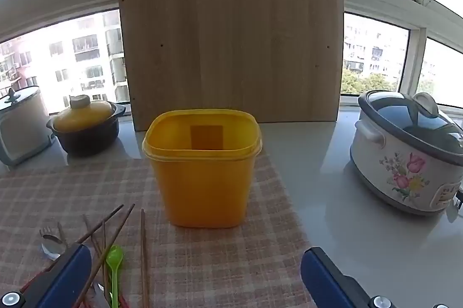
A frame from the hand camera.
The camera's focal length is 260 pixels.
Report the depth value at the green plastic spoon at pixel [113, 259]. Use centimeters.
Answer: Estimated at 32.0 cm.
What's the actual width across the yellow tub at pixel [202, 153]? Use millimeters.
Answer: 119 mm, roughly.
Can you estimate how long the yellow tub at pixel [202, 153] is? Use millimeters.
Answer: Maybe 171 mm.
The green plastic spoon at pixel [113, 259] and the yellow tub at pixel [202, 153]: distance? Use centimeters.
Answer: Estimated: 18.5 cm.
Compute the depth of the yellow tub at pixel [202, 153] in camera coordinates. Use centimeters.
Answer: Approximately 28.0 cm.
